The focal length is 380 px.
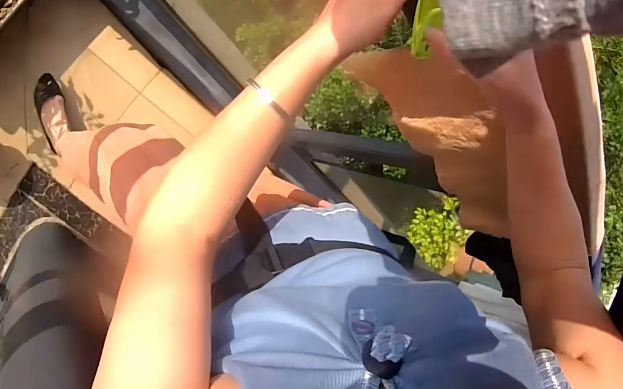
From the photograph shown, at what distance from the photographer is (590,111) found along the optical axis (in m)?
0.339

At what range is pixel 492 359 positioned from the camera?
7.90 inches

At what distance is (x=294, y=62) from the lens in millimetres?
286

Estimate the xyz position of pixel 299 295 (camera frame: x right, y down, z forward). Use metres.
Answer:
(-0.010, 0.076, 0.283)

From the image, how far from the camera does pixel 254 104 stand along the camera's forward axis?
0.288m

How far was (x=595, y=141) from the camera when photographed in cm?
36.8

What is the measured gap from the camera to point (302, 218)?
425 mm

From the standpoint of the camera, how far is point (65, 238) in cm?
87.9

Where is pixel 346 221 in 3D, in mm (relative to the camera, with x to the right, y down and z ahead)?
(41, 32, 446)

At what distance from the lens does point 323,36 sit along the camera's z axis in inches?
11.06

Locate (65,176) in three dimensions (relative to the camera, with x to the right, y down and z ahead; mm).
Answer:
(-680, -40, 886)

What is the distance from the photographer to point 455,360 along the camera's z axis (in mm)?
204
